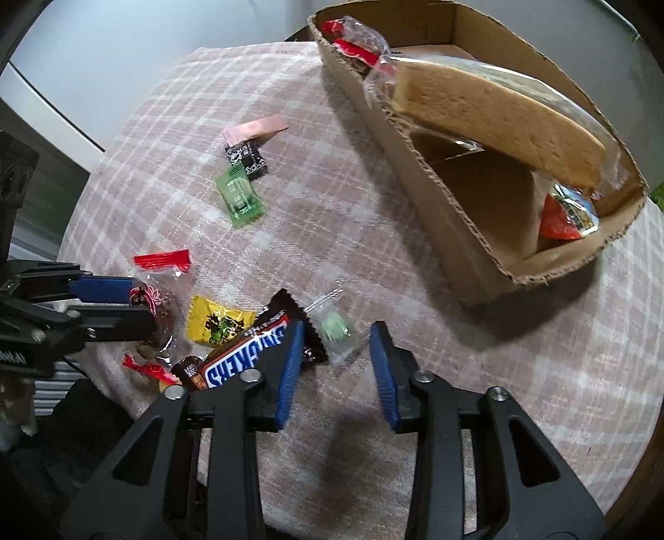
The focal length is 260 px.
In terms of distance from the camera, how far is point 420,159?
8.4 centimetres

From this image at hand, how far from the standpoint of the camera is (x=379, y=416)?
0.380 ft

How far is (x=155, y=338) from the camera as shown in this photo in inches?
4.98

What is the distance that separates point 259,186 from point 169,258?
80 mm

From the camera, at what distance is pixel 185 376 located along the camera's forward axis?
110 mm

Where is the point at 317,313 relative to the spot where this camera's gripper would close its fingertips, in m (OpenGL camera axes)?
(-0.009, 0.009, -0.007)

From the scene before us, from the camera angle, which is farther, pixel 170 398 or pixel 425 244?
pixel 425 244

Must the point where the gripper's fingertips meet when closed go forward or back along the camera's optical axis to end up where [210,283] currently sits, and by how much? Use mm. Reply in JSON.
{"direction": "forward", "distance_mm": 22}

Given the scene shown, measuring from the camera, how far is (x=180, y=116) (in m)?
0.217

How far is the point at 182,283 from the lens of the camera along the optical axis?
6.07 inches

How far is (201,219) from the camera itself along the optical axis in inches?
6.57

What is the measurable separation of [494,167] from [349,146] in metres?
0.102

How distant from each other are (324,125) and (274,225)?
8.9 centimetres

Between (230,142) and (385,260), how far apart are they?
13.9 cm

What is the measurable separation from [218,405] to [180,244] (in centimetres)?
13.9

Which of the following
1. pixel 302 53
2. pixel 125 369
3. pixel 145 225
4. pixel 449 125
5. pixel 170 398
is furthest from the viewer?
pixel 302 53

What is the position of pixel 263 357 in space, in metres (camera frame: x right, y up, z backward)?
(-0.027, -0.037, -0.092)

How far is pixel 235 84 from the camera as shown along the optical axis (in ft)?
0.702

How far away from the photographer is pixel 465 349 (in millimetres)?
119

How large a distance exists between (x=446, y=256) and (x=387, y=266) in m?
0.036

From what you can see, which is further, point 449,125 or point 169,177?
point 169,177

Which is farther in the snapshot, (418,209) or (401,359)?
(418,209)

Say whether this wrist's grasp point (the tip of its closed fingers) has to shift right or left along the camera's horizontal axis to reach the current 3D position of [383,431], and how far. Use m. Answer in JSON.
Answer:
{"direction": "right", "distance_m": 0.026}

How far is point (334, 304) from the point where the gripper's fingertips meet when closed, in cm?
1.6

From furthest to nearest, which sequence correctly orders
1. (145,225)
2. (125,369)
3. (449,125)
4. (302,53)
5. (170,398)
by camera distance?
(302,53) → (145,225) → (125,369) → (449,125) → (170,398)

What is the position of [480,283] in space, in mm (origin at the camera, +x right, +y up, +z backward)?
(58, -8, -88)

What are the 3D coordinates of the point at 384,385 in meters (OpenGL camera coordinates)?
(0.019, -0.045, -0.086)
